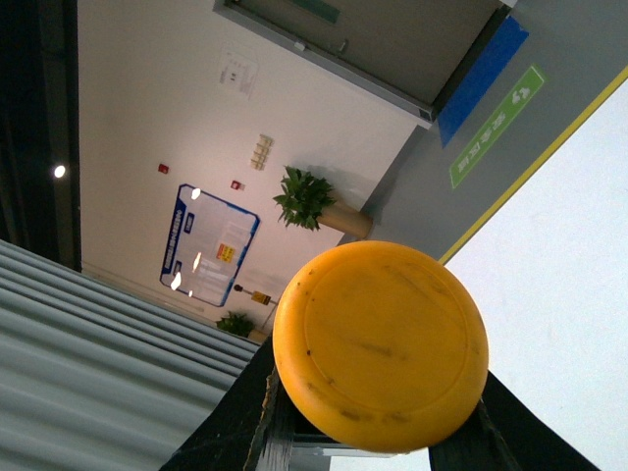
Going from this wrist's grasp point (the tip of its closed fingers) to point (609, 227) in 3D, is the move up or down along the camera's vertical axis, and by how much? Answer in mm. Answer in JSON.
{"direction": "up", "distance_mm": 34}

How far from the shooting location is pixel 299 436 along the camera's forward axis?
0.082m

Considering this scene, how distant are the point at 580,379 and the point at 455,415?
31.7cm

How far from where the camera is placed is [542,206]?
0.437 meters

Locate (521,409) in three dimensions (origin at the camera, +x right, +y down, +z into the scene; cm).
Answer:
(3.5, 2.9, 6.5)

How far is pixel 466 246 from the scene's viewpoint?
1.843 feet

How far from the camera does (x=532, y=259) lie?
1.371 feet

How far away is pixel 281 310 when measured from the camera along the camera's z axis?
71mm

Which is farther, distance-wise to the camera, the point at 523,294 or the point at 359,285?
the point at 523,294

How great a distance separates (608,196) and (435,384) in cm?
38.5

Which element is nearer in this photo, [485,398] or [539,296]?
[485,398]

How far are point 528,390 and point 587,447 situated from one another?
0.236 feet

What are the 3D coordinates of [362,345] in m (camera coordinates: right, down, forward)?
(0.008, 0.018, 0.067)

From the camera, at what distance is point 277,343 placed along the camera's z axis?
0.068m

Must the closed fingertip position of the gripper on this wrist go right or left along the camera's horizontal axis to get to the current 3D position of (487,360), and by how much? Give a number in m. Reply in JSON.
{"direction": "right", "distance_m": 0.023}

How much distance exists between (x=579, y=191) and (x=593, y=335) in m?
0.153

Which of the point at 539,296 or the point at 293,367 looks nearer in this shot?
the point at 293,367

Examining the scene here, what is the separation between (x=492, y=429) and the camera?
6.1 centimetres

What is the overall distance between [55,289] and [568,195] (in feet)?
6.050

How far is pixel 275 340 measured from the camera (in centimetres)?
6.9

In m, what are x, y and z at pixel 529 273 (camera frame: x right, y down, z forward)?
(0.229, 0.035, 0.413)

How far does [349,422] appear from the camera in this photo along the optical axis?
62 millimetres

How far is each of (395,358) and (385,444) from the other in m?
0.013

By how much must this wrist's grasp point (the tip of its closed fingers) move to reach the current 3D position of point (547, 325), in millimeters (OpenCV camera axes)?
(210, 57, 262)

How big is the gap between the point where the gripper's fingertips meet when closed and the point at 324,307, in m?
0.034
